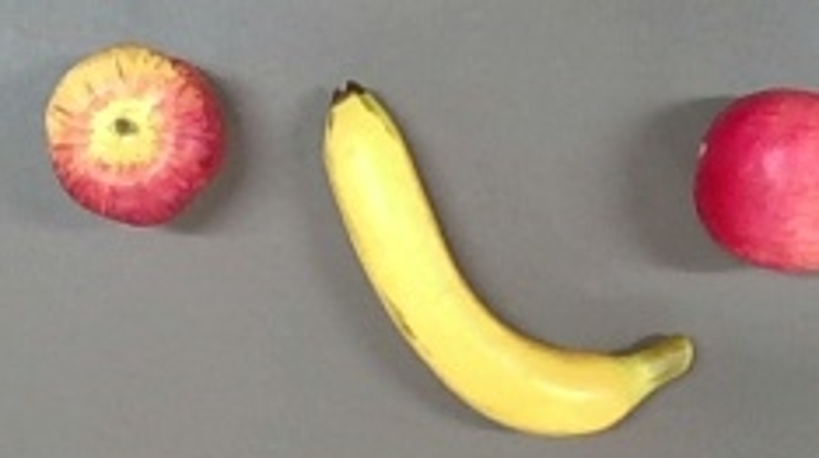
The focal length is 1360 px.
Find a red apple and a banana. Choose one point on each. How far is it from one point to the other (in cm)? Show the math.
Red apple: at (138, 131), depth ≈ 53.3 cm
Banana: at (544, 389), depth ≈ 57.9 cm
Gap across the image ≈ 19.4 cm
Depth gap = 57.9 - 53.3 = 4.6 cm
Distance = sqrt(gap across the image^2 + depth gap^2) = sqrt(19.4^2 + 4.6^2) = 19.9 cm
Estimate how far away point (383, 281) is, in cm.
57.4
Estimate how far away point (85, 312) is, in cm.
60.9
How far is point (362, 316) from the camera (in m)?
0.61
